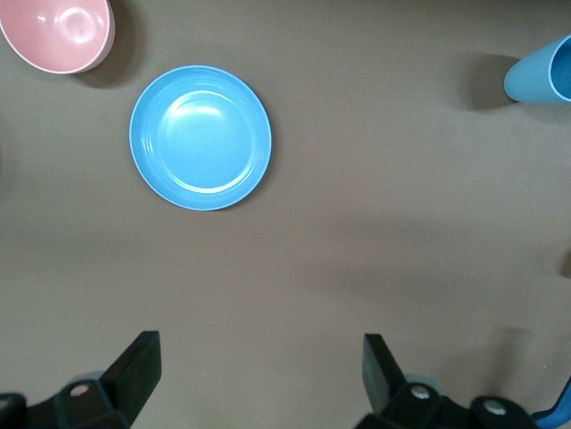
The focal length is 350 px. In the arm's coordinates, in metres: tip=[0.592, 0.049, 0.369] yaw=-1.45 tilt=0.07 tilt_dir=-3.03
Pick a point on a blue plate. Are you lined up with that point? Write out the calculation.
Blue plate: at (201, 134)
Going straight down, the gripper lands at: (278, 209)
Error right in the picture ~ -0.110 m
Error up in the picture ~ 0.113 m
Picture right, in the arm's axes = (cos(yaw), sin(yaw)) = (cos(-1.45), sin(-1.45)) = (0.121, -0.993)
Picture up, in the arm's axes = (-sin(yaw), cos(yaw)) = (0.993, 0.121)
Move = error right * picture right + error up * picture up = -0.110 * (0.121, -0.993) + 0.113 * (0.993, 0.121) = (0.099, 0.123) m
Goal = tip + move = (0.592, 0.049) + (0.099, 0.123) = (0.691, 0.172) m
Distance to move = sqrt(0.099**2 + 0.123**2) = 0.158 m
Lined up (within 0.02 m)? 0.158 >= 0.02, so no
